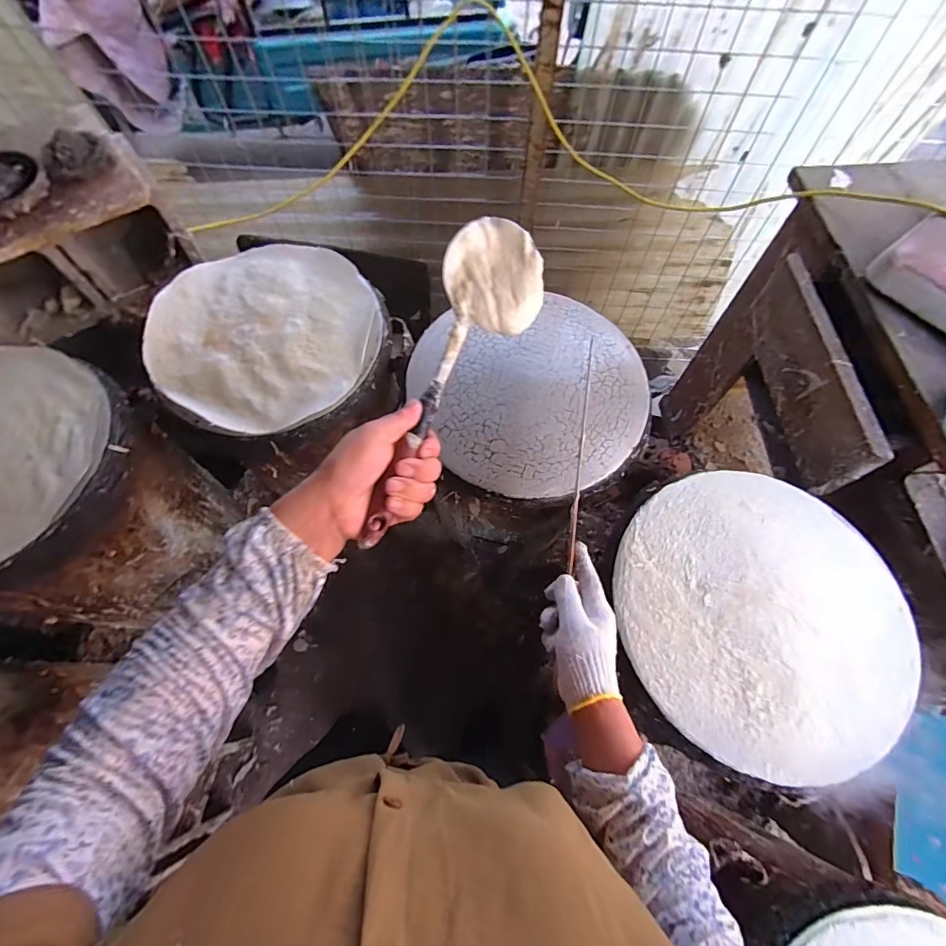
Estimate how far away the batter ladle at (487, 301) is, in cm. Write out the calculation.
Edge pixels: (475, 219), (374, 546)
Real size: about 31.1 cm
Apparent size = sqrt((475 - 374)^2 + (546 - 219)^2) = 342 px
Focal length: about 450 px
Depth = focal length * real size / apparent size = 450 * 31.1 / 342 = 40.9 cm
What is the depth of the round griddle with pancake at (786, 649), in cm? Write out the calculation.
Edge pixels: (770, 476), (770, 785)
Real size: about 39.4 cm
Apparent size = 785 - 476 = 309 px
Depth = focal length * real size / apparent size = 450 * 39.4 / 309 = 57.4 cm
